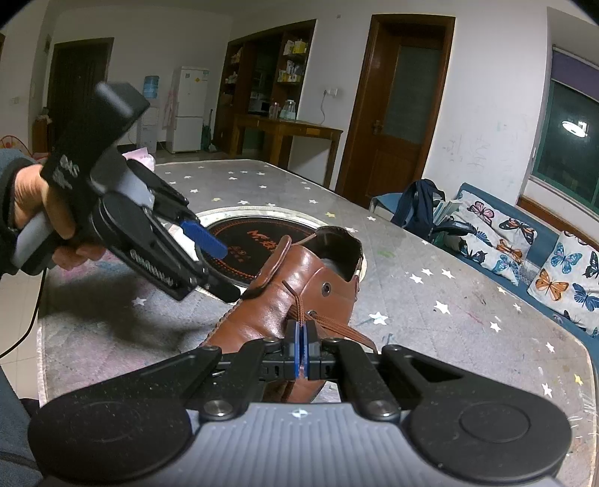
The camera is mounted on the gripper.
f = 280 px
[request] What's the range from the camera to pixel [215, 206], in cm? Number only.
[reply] 53.5
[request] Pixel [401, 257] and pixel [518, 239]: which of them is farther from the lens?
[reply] pixel [518, 239]
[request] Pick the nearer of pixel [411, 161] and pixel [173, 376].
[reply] pixel [173, 376]
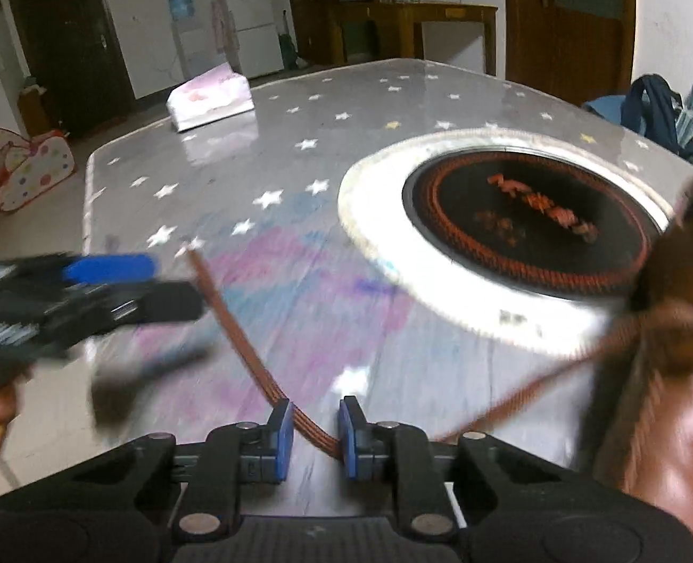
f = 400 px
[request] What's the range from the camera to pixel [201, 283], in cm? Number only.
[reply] 24.8
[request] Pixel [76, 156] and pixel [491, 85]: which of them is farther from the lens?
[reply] pixel [76, 156]
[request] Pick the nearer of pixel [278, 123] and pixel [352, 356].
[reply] pixel [352, 356]
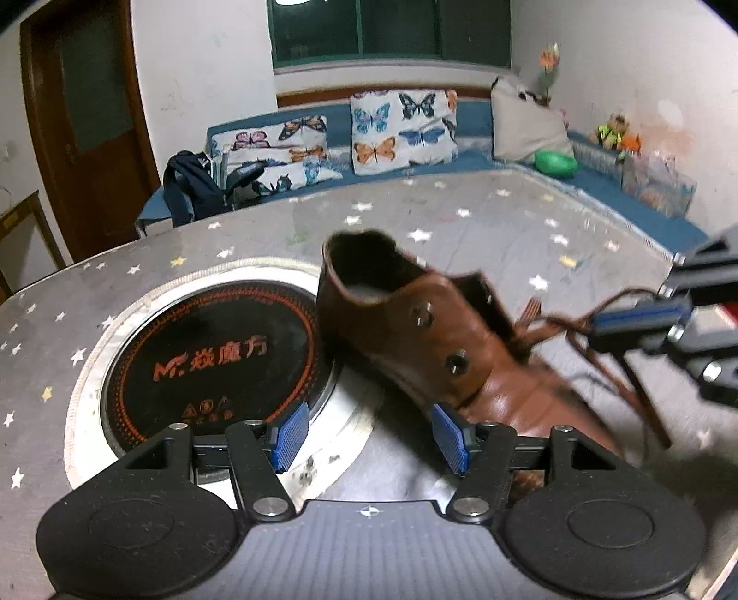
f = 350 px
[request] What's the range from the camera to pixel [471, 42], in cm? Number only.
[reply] 203.5
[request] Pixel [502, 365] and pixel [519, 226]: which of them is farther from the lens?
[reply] pixel [519, 226]
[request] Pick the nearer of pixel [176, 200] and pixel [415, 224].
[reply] pixel [415, 224]
